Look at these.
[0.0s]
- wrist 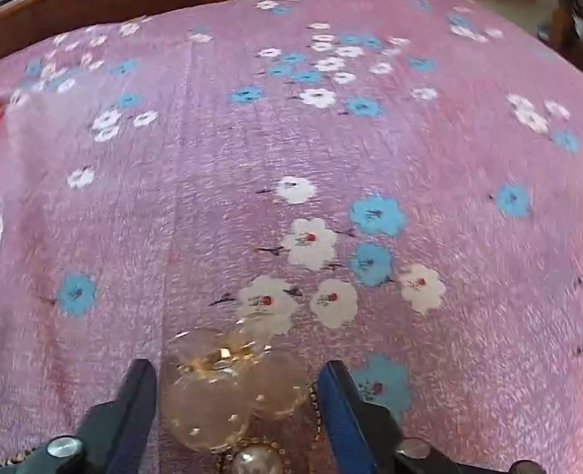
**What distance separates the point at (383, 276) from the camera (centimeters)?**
15 centimeters.

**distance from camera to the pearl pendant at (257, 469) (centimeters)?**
10 centimeters.

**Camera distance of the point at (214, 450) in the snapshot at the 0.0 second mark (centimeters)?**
11 centimeters.

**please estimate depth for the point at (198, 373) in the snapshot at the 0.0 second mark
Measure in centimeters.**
11 centimeters.

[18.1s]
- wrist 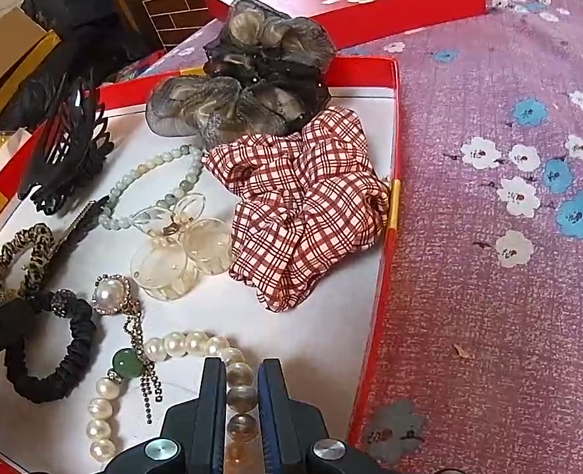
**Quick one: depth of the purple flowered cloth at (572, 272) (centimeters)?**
14 centimeters.

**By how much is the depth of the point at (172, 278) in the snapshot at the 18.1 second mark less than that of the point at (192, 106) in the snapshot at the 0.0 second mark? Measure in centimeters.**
10 centimeters.

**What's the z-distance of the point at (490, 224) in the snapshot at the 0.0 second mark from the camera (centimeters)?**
17 centimeters.

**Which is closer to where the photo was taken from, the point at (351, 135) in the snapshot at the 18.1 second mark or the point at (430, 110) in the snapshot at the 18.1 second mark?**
The point at (351, 135) in the snapshot at the 18.1 second mark.

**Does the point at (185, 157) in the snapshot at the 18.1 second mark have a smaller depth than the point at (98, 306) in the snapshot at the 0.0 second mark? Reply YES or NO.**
NO.

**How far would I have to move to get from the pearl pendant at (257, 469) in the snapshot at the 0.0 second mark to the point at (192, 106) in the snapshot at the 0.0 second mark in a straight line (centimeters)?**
23 centimeters.

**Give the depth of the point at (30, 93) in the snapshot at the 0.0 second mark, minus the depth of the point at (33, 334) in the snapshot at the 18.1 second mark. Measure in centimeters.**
18 centimeters.

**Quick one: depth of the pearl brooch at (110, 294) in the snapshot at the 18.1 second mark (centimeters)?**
16 centimeters.

